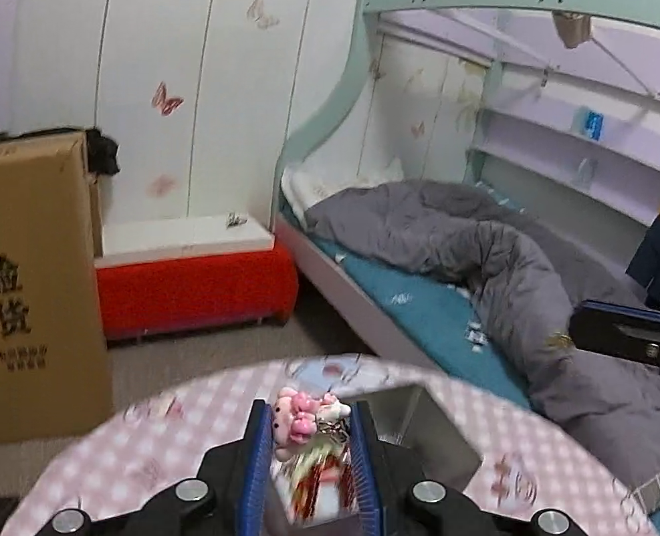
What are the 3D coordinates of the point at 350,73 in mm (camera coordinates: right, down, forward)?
(93, -851, 1666)

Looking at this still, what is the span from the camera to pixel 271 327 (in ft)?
5.53

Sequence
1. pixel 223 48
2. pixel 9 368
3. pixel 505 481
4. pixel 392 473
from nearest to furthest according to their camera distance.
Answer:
1. pixel 392 473
2. pixel 505 481
3. pixel 9 368
4. pixel 223 48

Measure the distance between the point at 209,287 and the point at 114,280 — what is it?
34.5 centimetres

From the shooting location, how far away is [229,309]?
4.965ft

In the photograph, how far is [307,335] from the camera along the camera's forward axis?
1672mm

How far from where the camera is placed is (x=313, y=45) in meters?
1.56

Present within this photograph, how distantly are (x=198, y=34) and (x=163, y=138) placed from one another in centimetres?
43.2

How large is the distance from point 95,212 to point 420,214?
1.15m

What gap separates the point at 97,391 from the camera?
1.00m

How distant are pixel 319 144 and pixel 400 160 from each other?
0.46 meters

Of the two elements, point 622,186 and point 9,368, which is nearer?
point 9,368

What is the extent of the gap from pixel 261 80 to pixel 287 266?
0.77 metres

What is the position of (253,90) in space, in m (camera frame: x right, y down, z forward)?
(-0.297, -0.721, 1.540)

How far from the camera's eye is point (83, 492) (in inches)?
9.07

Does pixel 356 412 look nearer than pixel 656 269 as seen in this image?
Yes

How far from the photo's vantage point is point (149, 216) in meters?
1.56

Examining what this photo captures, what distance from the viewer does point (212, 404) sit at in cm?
34.3

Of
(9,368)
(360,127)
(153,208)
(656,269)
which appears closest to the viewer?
(9,368)

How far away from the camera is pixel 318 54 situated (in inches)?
62.35

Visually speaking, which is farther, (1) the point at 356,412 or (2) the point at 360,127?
(2) the point at 360,127

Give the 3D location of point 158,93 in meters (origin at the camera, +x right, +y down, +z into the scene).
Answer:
(-0.631, -0.673, 1.361)

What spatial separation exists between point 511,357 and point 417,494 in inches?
38.12
